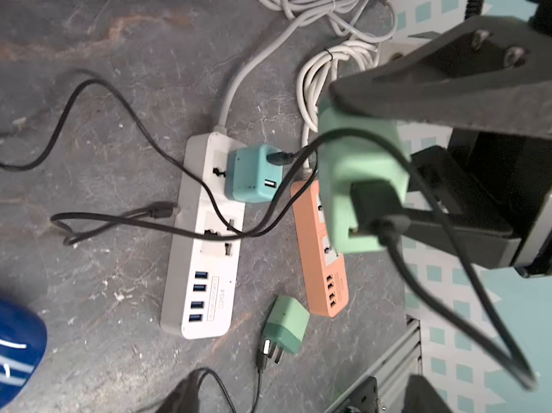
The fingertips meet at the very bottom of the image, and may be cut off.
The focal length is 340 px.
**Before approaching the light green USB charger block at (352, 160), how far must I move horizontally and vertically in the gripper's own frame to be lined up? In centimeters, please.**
2 cm right, 5 cm up

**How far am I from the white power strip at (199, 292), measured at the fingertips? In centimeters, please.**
roughly 19 cm

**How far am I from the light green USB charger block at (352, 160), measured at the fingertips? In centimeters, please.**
roughly 7 cm

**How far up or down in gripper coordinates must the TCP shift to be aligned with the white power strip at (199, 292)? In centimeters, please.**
9 cm down

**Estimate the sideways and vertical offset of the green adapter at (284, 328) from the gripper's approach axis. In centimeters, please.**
1 cm left, 18 cm down

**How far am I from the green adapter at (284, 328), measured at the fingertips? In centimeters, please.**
roughly 27 cm

